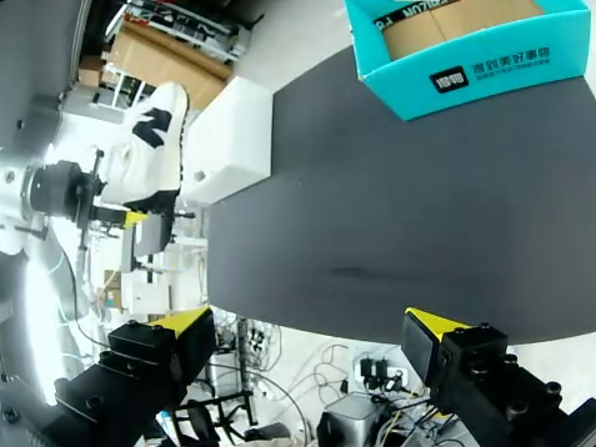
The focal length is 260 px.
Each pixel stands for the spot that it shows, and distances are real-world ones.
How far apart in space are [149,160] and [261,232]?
1.437ft

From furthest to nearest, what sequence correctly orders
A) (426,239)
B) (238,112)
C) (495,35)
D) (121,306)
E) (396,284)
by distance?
1. (121,306)
2. (238,112)
3. (396,284)
4. (426,239)
5. (495,35)

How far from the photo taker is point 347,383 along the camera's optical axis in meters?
1.26

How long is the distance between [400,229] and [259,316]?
1.523 feet

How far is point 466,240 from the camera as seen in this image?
353 millimetres

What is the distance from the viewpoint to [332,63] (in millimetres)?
619

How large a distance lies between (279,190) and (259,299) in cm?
30.4

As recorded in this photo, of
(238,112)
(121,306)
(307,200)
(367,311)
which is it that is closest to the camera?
(367,311)

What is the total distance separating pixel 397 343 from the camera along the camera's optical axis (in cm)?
41.4

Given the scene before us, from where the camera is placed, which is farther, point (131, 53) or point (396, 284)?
point (131, 53)

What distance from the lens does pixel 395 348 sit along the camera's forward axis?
101.9cm

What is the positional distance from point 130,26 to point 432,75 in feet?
12.22

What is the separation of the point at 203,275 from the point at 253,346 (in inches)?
48.16

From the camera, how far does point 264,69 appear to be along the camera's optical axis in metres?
2.60

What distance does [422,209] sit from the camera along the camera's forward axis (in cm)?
41.5

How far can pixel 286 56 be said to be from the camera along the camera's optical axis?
2308 mm

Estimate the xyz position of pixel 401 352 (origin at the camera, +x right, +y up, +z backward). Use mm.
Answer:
(446, -569, -994)

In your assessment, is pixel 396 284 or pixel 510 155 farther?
pixel 396 284

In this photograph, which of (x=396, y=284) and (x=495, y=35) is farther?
(x=396, y=284)

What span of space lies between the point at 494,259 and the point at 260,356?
1937 mm

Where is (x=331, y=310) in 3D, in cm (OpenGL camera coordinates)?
(6.9, -18.1, -52.9)

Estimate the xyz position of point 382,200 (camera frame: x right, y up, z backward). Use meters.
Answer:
(0.158, 0.043, -0.475)

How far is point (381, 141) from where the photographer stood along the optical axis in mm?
489
